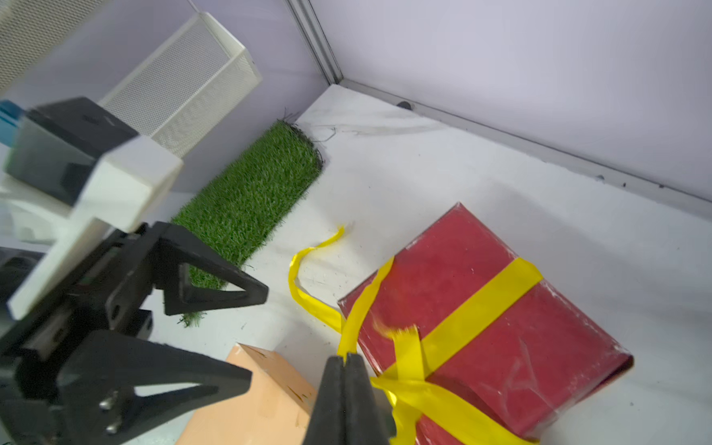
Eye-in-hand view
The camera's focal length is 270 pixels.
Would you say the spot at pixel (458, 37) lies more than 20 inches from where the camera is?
no
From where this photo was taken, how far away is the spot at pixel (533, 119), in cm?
33.3 centimeters
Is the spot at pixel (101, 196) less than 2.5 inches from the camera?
no
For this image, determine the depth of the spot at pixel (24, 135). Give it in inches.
3.4 inches
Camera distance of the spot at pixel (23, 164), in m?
0.089 meters
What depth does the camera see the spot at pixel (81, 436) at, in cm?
11.7 centimeters
